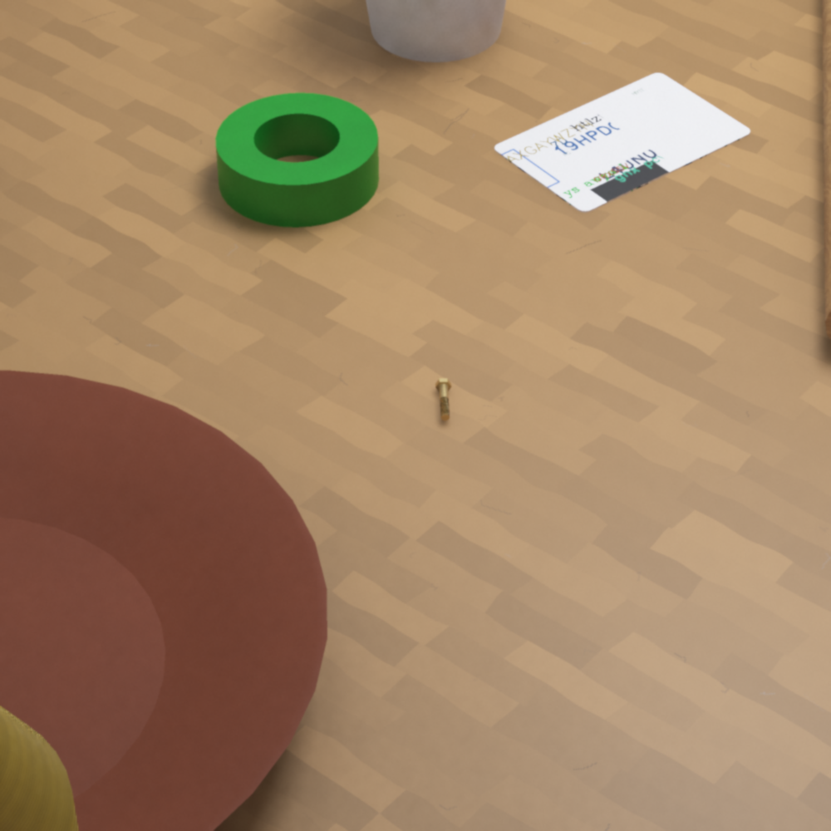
Which of the two, the bolt at x=444, y=397 or the card at x=621, y=141, is further from the camera?
(A) the card (B) the bolt
A
Tell me the distance from the viewpoint to the spot at x=138, y=636.
(A) 31.8 cm (B) 66.4 cm (C) 139.0 cm
B
Of the spot at x=56, y=212 and the spot at x=317, y=538, which has the smaller depth?
(A) the spot at x=317, y=538 (B) the spot at x=56, y=212
A
What's farther from the viewpoint: the spot at x=19, y=393 or the spot at x=633, y=95?
(A) the spot at x=633, y=95 (B) the spot at x=19, y=393
A
What's the range from the camera to the spot at x=334, y=165?
(A) 18.0 cm (B) 8.5 cm (C) 38.4 cm (D) 81.9 cm
D
how far away is the spot at x=592, y=241 from the camera in this shot
(A) 125.8 cm (B) 81.6 cm
B
